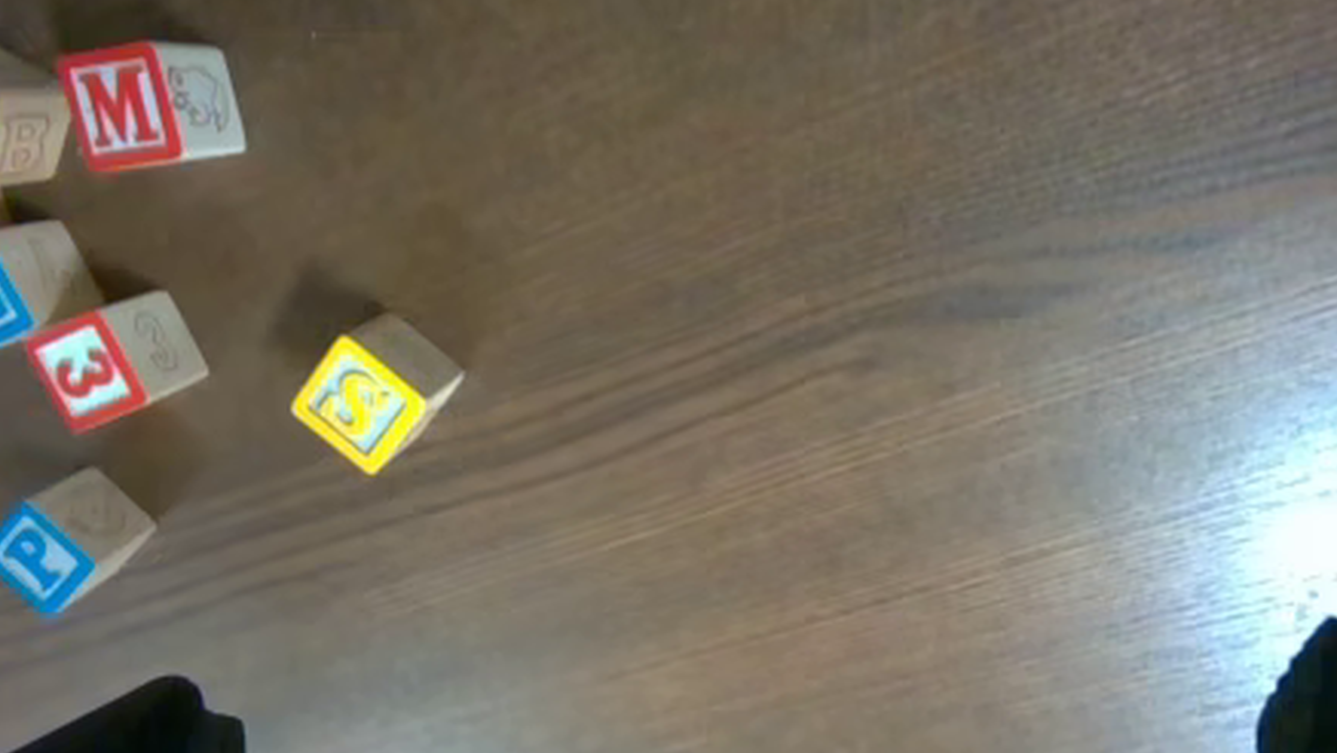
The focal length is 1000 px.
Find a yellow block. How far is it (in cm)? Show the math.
Position in the image: (356, 405)
Edge pixels: (316, 370), (404, 442)
Span in the image = √((404 − 316)² + (442 − 370)²) = 114 px
Actual span ≈ 3.1 cm
Depth = focal length × actual span / span in the image = 1000 × 3.1 / 114 = 27.2 cm
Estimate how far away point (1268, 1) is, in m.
0.248
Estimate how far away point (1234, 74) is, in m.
0.253
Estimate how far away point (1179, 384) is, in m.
0.278
